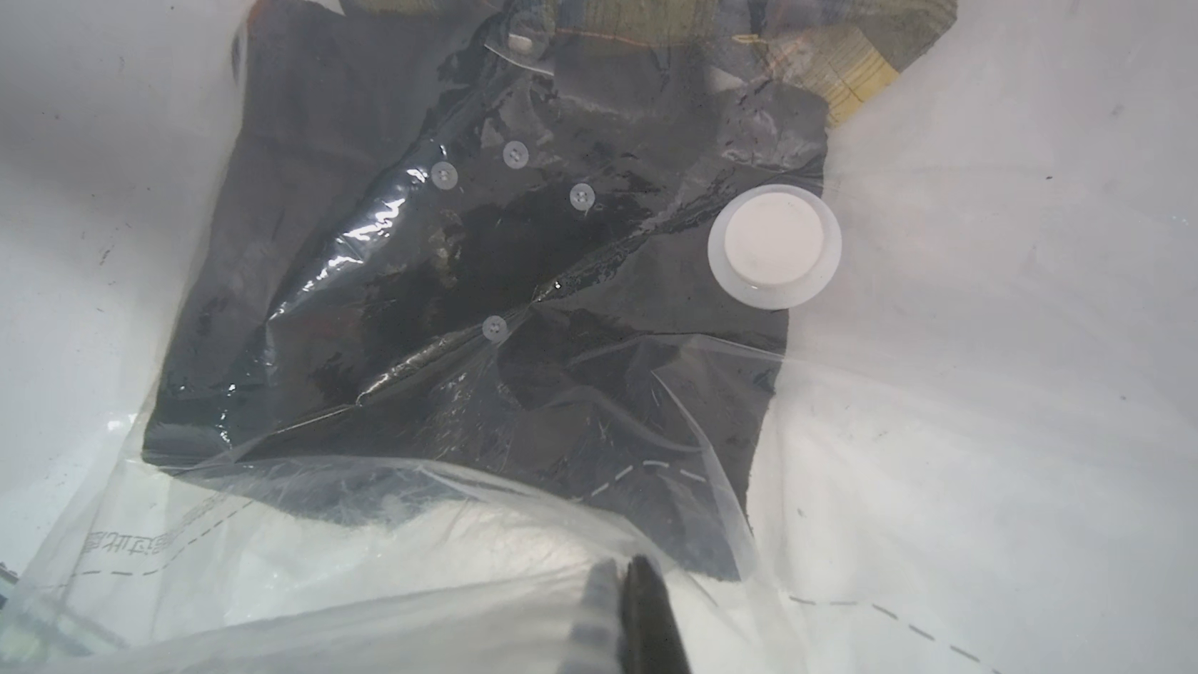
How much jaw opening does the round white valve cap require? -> 58mm.
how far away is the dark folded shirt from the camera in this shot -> 211mm.
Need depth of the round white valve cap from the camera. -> 201mm.
